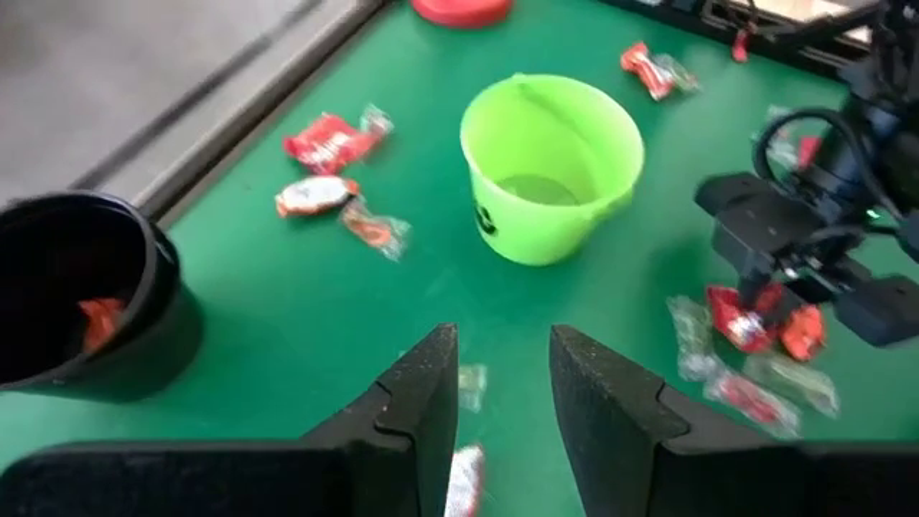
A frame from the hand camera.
Along the tool axis, the black cup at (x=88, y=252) sits beyond the tool tip by 26.5 centimeters.
Relative to my fingers, the black cup is on my left.
